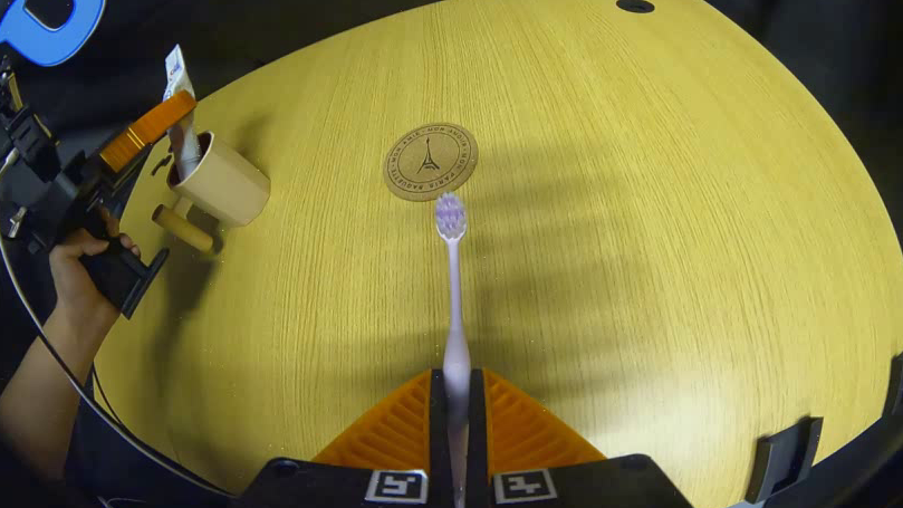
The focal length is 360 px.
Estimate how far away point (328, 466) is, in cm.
6.7
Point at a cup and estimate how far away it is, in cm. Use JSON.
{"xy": [224, 185], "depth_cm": 31.4}
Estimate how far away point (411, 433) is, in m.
0.094
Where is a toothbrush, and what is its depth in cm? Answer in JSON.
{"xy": [458, 395], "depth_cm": 12.8}
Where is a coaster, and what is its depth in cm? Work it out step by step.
Pixel: (428, 166)
Endpoints: (386, 180), (474, 142)
Size in the image = √((474 − 386)² + (180 − 142)²) = 96 px
True size ≈ 8.9 cm
Depth = focal length × true size ÷ size in the image = 360 × 8.9 ÷ 96 = 33.4 cm
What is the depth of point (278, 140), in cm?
42.4
